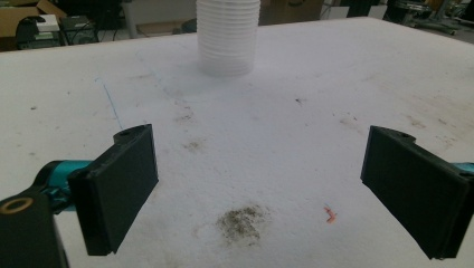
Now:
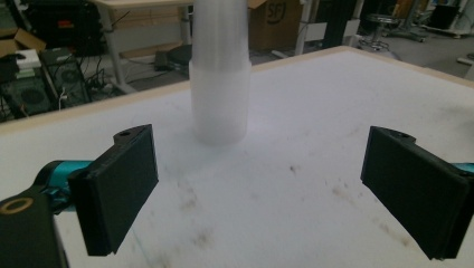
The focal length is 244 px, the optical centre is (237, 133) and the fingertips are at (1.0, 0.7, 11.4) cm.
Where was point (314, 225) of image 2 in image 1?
[317, 145]
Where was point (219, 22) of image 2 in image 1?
out of view
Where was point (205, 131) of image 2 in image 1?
[209, 65]
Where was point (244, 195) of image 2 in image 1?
[244, 117]
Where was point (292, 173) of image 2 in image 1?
[297, 104]
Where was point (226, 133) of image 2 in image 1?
[231, 68]
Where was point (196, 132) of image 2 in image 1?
[200, 65]
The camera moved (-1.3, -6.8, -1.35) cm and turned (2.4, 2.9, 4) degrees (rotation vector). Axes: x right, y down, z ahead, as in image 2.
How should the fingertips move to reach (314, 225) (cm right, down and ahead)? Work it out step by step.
Match in image 1: (317, 145)
Lens distortion: small
Without the rotation = (317, 145) rotated by (-2.4, -2.9, -4) degrees = (305, 150)
Shift in y = 150 − 225 = -75 px
Pixels from centre = 150 − 133 = 17 px
Depth = (focal length × move down − pixels from centre × move ahead) / shift = (244 × (-6.8) − 17 × (-1.35)) / (-75) = (-1659.2 − (-22.95)) / (-75) = -1636.25 / (-75) = 21.8 cm
Right of the camera = (x − centre x) × depth / focal length = (314 − 237) × 21.8 / 244 = 6.9 cm
Down from the camera = (y − centre y) × depth / focal length = (225 − 133) × 21.8 / 244 = 8.2 cm
From the fingertips = (right, down, depth) − fingertips = (6.9, 8.2, 21.8) − (1.0, 0.7, 11.4) = (5.9, 7.5, 10.4) cm
Is that point where the fingertips would close? no
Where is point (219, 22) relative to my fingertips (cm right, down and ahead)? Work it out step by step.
Match in image 1: out of view, so can't triangulate
Depth by eye ≈ 23.1 cm
Right of the camera = (x − centre x) × depth / focal length = (219 − 237) × 23.1 / 244 = -1.7 cm
Down from the camera = (y − centre y) × depth / focal length = (22 − 133) × 23.1 / 244 = -10.5 cm
From the fingertips = (right, down, depth) − fingertips = (-1.7, -10.5, 23.1) − (1.0, 0.7, 11.4) = (-2.7, -11.2, 11.7) cm
Is that point where the fingertips would close? no
